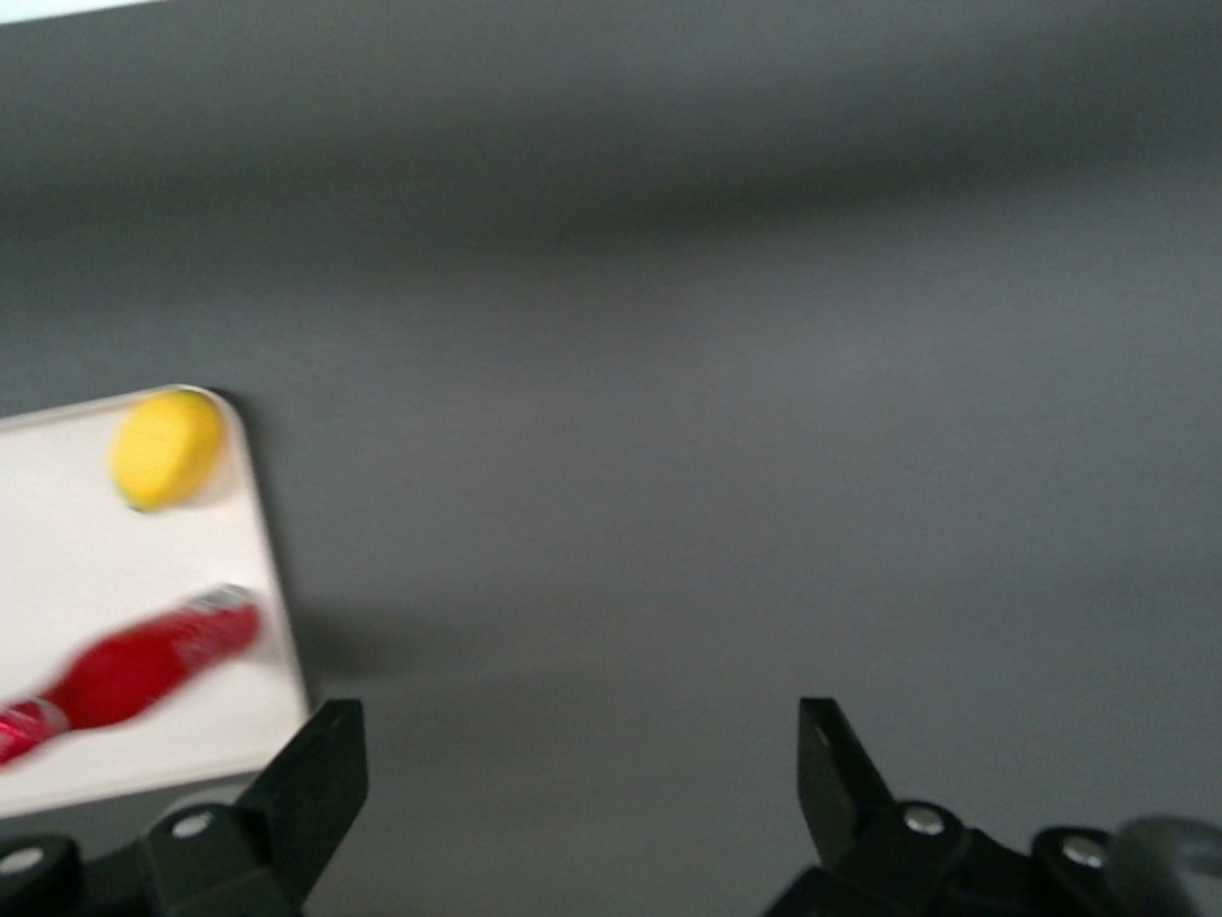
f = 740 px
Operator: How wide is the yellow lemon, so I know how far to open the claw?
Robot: About 7.8 cm.
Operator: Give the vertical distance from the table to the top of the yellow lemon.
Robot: About 4.0 cm.
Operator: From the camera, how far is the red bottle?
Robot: About 38.8 cm.
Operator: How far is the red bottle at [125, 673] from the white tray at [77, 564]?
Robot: About 16.9 cm.
